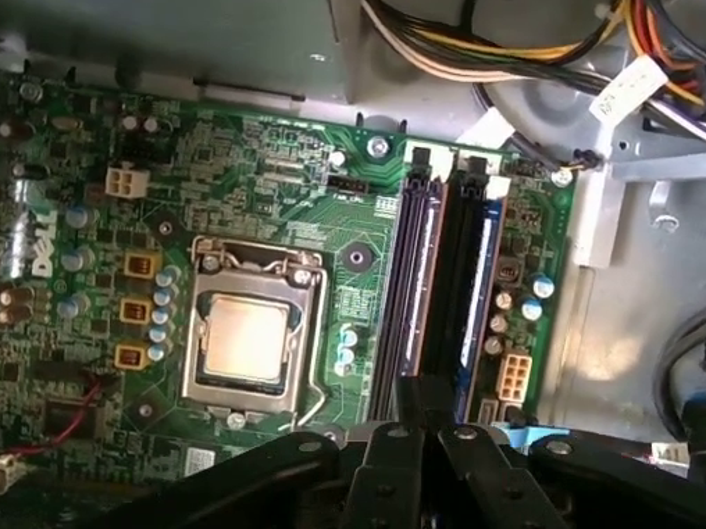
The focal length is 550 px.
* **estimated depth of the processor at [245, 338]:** 8.5 inches
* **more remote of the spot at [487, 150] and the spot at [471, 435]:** the spot at [487, 150]
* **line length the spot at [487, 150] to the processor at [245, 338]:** 4.7 inches
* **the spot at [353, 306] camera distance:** 8.6 inches
